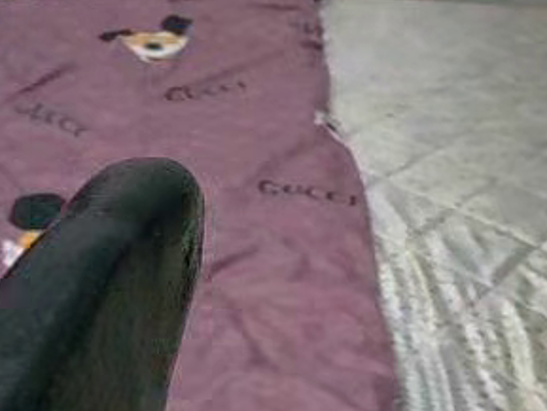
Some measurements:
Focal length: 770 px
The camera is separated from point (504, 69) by 1.147 metres.
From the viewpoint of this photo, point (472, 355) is 0.632 metres away.
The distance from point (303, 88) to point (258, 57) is 0.101 metres.
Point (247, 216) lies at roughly 0.751 metres from the camera.
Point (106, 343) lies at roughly 0.075 metres from the camera.
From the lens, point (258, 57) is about 1.052 metres away.
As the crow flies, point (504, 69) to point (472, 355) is 0.643 metres.
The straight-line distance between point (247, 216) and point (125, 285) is 0.672 metres.
